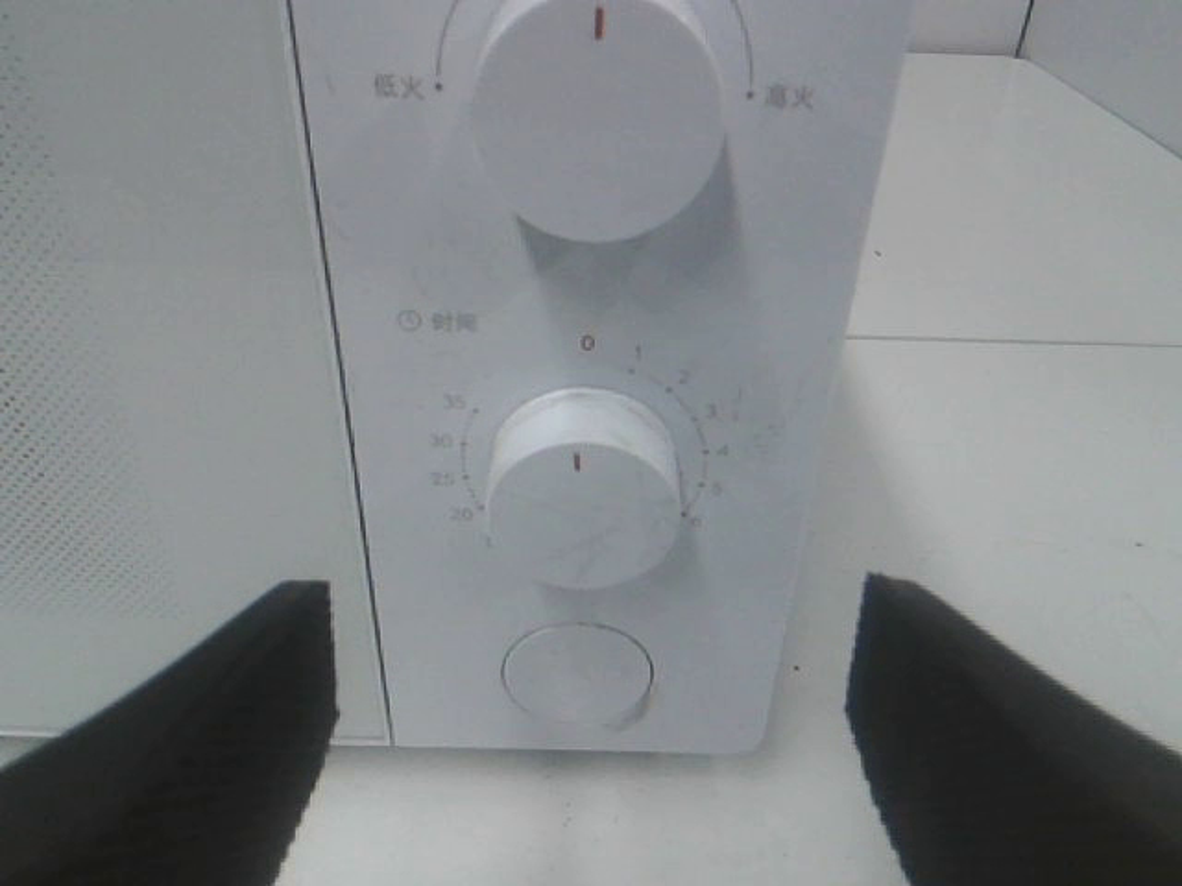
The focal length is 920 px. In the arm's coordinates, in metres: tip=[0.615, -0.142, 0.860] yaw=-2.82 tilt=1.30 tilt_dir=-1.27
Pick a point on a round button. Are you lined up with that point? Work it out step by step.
Round button: at (575, 672)
Where the gripper would land if lowered vertically: below the image
Error right in the image ≈ 0.004 m
Error up in the image ≈ 0.064 m
Image right, in the arm's axes = (cos(yaw), sin(yaw)) = (cos(-2.82), sin(-2.82)) = (-0.949, -0.316)
Image up, in the arm's axes = (-sin(yaw), cos(yaw)) = (0.316, -0.949)
Move = error right × image right + error up × image up = 0.004 × (-0.949, -0.316) + 0.064 × (0.316, -0.949) = (0.016, -0.062) m
Target = tip + move = (0.615, -0.142) + (0.016, -0.062) = (0.631, -0.204) m
Distance to move = √(0.016² + (-0.062)²) = 0.064 m
Lined up (within 0.02 m)? 0.064 ≥ 0.02, so no
